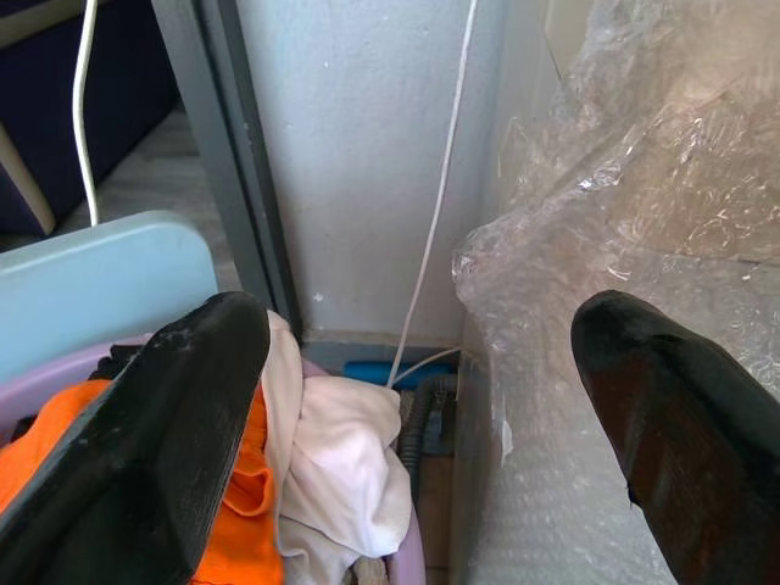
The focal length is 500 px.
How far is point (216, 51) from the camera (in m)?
0.632
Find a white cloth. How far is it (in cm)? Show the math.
Position in the image: (345, 502)
Opposite edges: (266, 453), (395, 437)
Apparent size = √((395 − 266)² + (453 − 437)²) = 130 px
Real size ≈ 7.4 cm
Distance from the camera = focal length × real size / apparent size = 500 × 7.4 / 130 = 28.5 cm
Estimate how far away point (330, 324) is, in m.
1.024
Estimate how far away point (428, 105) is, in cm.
70.4
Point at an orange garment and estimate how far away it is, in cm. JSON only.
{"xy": [239, 557], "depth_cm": 22.5}
